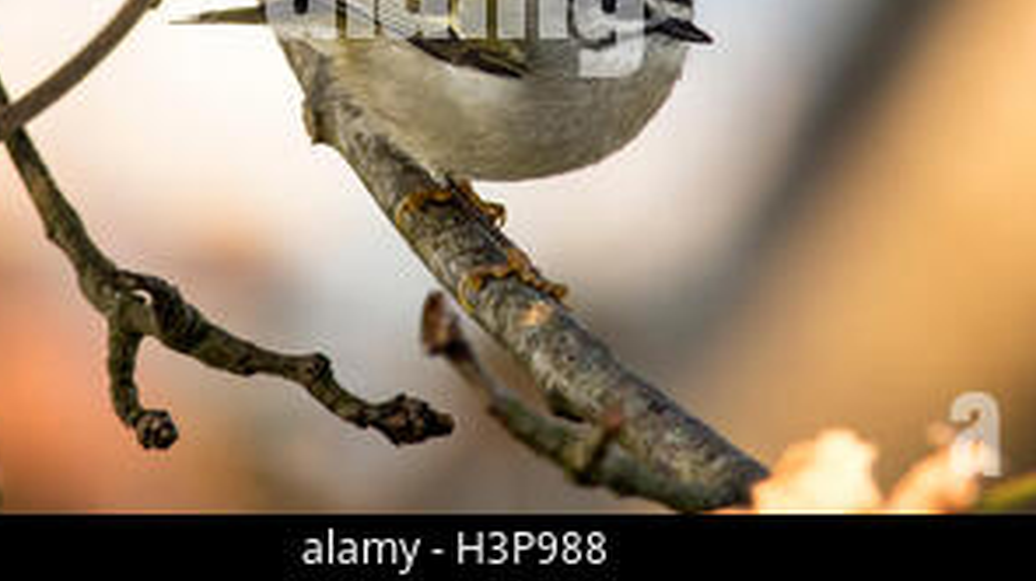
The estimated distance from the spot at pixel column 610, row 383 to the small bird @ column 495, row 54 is 21.1 centimetres.
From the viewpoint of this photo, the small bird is 57.7 centimetres away.
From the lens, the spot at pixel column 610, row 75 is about 58.9 centimetres away.
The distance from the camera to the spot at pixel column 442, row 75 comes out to 56.0 centimetres.
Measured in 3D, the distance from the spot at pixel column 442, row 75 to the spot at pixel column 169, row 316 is 15.8 centimetres.
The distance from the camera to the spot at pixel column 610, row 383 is 37.0 centimetres.
